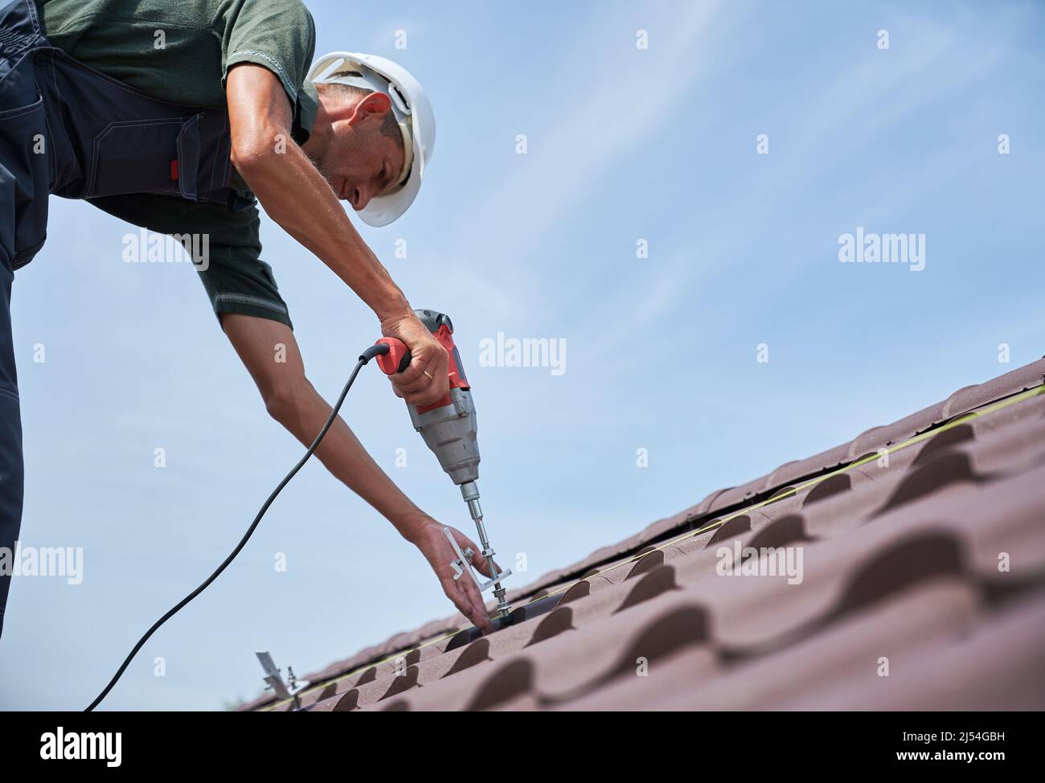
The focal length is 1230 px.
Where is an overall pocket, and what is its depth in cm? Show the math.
Pixel: (145, 158)
Edge pixels: (90, 169), (198, 148)
Size in the image = sqrt((198 - 90)^2 + (169 - 148)^2) = 110 px
Physical size ≈ 16.1 cm
Distance = focal length * physical size / size in the image = 1230 * 16.1 / 110 = 180.0 cm
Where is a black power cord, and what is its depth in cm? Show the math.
Pixel: (253, 525)
Edge pixels: (90, 710), (387, 346)
Size in the image = sqrt((387 - 90)^2 + (710 - 346)^2) = 470 px
Physical size ≈ 65.6 cm
Distance = focal length * physical size / size in the image = 1230 * 65.6 / 470 = 171.7 cm
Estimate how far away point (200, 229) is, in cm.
204.6
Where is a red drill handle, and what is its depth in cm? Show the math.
Pixel: (443, 338)
Edge pixels: (383, 337), (463, 368)
Size in the image = sqrt((463 - 383)^2 + (368 - 337)^2) = 86 px
Physical size ≈ 13.3 cm
Distance = focal length * physical size / size in the image = 1230 * 13.3 / 86 = 190.2 cm
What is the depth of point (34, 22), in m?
1.65
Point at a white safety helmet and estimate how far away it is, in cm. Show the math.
Pixel: (404, 116)
Edge pixels: (366, 55), (413, 202)
Size in the image = sqrt((413 - 366)^2 + (202 - 55)^2) = 154 px
Physical size ≈ 26.8 cm
Distance = focal length * physical size / size in the image = 1230 * 26.8 / 154 = 214.1 cm
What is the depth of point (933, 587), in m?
1.01
